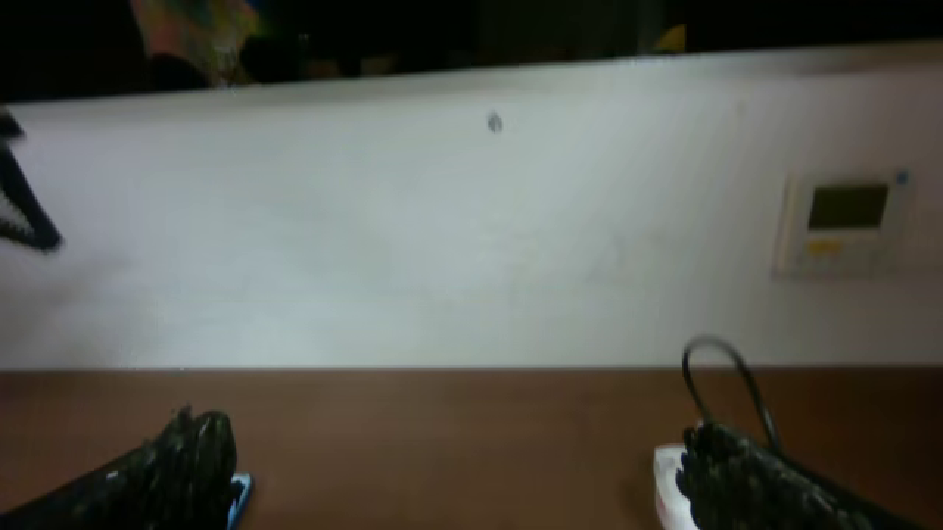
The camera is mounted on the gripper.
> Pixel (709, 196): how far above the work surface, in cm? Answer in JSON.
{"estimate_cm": 23.4}
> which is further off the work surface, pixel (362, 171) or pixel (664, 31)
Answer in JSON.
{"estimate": "pixel (664, 31)"}
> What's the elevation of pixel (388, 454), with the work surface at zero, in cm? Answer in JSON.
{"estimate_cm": 0.0}
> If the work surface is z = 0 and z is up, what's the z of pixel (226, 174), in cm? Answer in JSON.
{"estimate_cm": 28.6}
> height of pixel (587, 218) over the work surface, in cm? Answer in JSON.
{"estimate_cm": 21.1}
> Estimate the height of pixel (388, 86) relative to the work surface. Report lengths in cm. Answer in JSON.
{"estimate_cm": 37.8}
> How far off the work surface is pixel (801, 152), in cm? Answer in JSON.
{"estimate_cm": 28.1}
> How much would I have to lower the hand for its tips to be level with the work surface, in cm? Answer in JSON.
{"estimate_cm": 30.5}
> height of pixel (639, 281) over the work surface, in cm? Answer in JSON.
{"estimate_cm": 12.7}
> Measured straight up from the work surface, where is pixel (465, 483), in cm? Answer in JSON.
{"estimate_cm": 0.0}
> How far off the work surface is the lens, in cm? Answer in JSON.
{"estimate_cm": 37.1}
